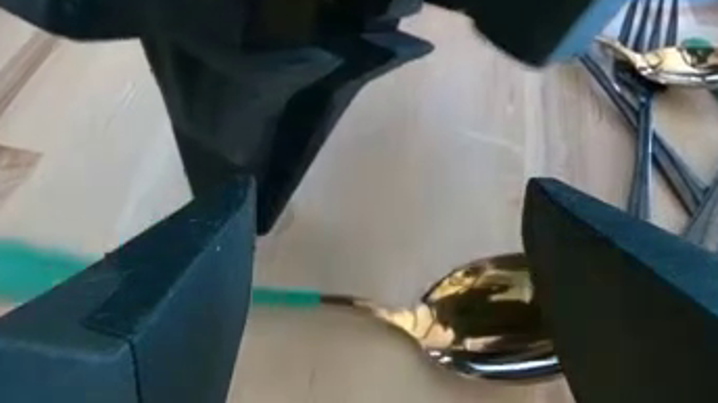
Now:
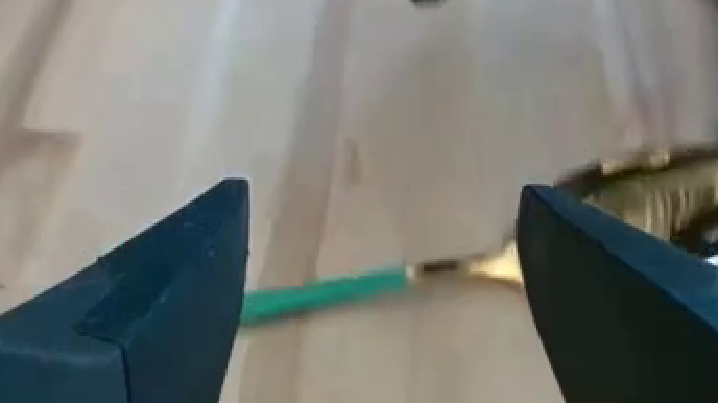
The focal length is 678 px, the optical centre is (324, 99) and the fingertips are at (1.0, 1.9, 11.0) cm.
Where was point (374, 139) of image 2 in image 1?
[311, 194]
